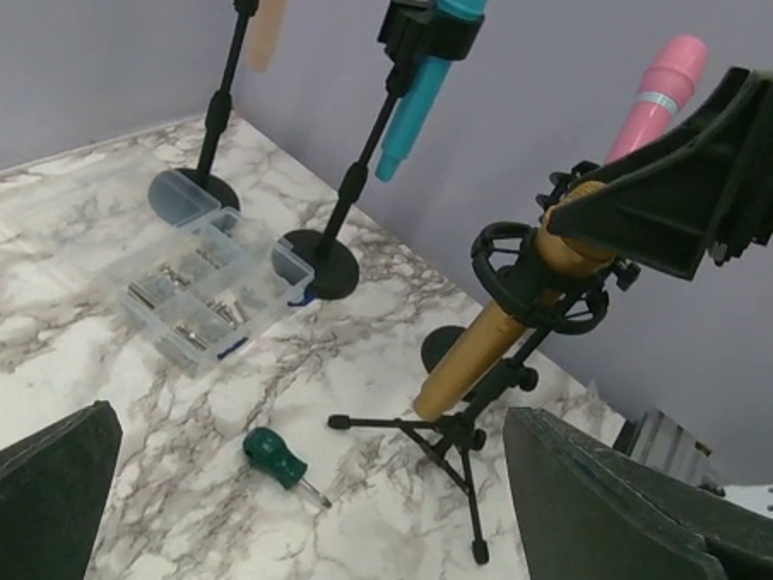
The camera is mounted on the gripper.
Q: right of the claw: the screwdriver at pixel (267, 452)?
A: nope
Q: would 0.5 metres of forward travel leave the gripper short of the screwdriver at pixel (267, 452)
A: nope
